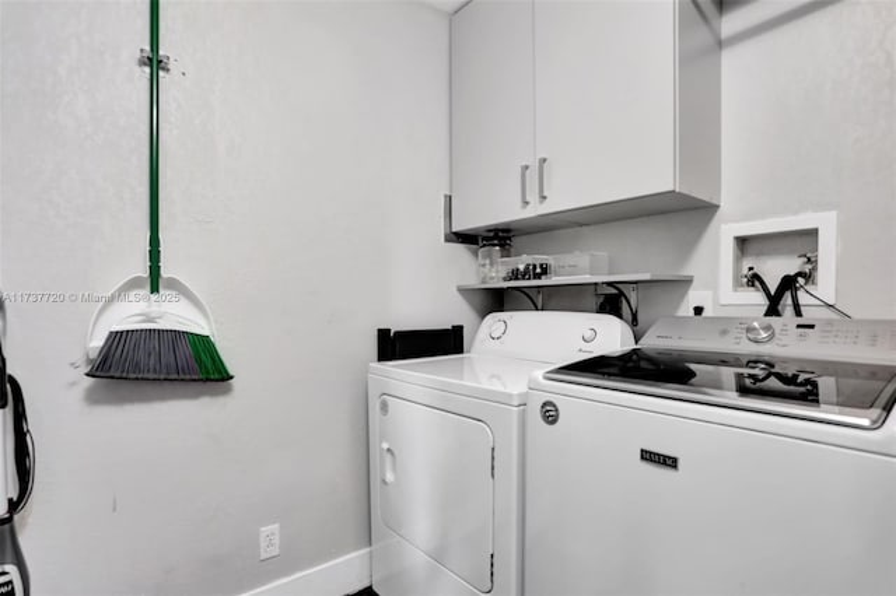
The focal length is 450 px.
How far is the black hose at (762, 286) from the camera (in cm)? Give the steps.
Edges: (747, 273), (772, 296)
Physical size: about 11.0 cm
Size in pixels = sqrt((772 - 747)^2 + (296 - 273)^2) = 34 px
Distance from the camera = focal length * physical size / size in pixels = 450 * 11.0 / 34 = 145.6 cm
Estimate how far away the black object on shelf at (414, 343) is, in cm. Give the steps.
Edges: (376, 344), (464, 340)
Physical size: about 38.2 cm
Size in pixels = sqrt((464 - 376)^2 + (344 - 340)^2) = 88 px
Distance from the camera = focal length * physical size / size in pixels = 450 * 38.2 / 88 = 195.3 cm
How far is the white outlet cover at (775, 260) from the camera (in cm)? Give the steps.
Edges: (718, 258), (837, 258)
Physical size: about 36.6 cm
Size in pixels = 837 - 718 = 119 px
Distance from the camera = focal length * physical size / size in pixels = 450 * 36.6 / 119 = 138.4 cm
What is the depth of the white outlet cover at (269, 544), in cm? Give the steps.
Edges: (268, 524), (269, 559)
Physical size: about 12.6 cm
Size in pixels = sqrt((269 - 268)^2 + (559 - 524)^2) = 35 px
Distance from the camera = focal length * physical size / size in pixels = 450 * 12.6 / 35 = 162.0 cm
